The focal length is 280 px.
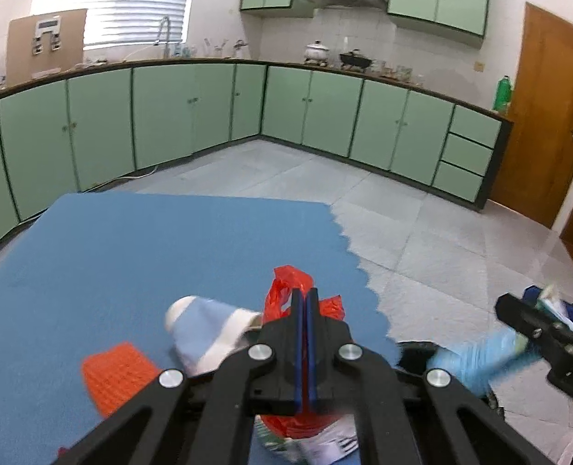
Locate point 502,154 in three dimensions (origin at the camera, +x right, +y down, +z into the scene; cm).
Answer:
(155.7, -56.9, 156.1)

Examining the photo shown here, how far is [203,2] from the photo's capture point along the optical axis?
188.6 centimetres

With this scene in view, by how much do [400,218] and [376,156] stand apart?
0.762m

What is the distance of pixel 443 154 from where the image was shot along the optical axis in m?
1.832

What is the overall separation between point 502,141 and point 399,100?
0.847m

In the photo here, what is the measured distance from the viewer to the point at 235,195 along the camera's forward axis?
1628mm

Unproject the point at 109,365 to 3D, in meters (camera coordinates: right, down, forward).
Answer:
(-0.150, 0.111, 0.185)

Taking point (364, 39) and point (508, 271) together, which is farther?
point (364, 39)

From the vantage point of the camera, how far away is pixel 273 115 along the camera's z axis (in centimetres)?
249.0

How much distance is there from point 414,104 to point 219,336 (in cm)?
213.4

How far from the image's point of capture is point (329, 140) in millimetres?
2312

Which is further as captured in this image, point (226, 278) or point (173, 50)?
point (173, 50)

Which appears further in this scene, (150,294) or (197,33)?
(197,33)

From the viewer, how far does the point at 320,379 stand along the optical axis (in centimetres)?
7.2

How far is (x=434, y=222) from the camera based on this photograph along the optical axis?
5.281 feet

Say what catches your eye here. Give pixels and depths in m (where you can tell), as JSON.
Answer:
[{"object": "carton", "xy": [477, 364]}, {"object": "crumpled red plastic bag", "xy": [286, 291]}, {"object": "wooden door", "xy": [551, 111]}, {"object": "blue foam mat", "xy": [140, 249], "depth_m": 0.353}, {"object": "blue-and-white paper cup", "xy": [209, 332], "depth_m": 0.210}]

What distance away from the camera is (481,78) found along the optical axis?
1.770m

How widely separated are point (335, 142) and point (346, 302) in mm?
2180
